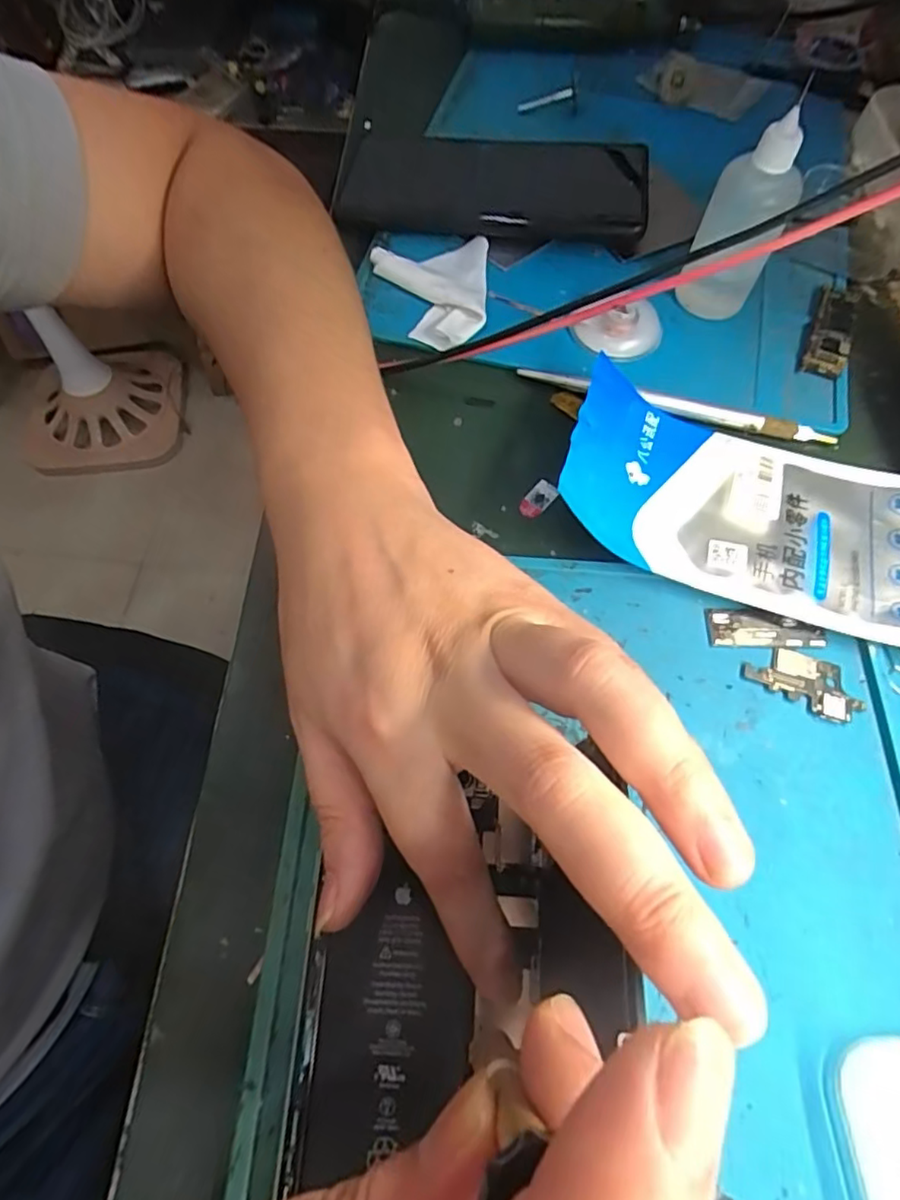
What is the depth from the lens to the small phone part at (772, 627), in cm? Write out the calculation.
Edges: (706, 628), (822, 632)
Real span across the line of sight ≈ 4.5 cm
Span in the image = √((822 - 706)² + (632 - 628)²) = 116 px
Focal length ≈ 600 px
Distance from the camera = focal length × real span / span in the image = 600 × 4.5 / 116 = 23.3 cm
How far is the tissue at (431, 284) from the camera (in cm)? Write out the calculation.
Edges: (369, 262), (487, 262)
Real span across the line of sight ≈ 5.9 cm
Span in the image = 487 - 369 = 118 px
Distance from the camera = focal length × real span / span in the image = 600 × 5.9 / 118 = 30.0 cm
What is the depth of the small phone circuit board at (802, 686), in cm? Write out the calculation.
Edges: (745, 664), (852, 719)
Real span across the line of sight ≈ 4.5 cm
Span in the image = √((852 - 745)² + (719 - 664)²) = 120 px
Distance from the camera = focal length × real span / span in the image = 600 × 4.5 / 120 = 22.5 cm
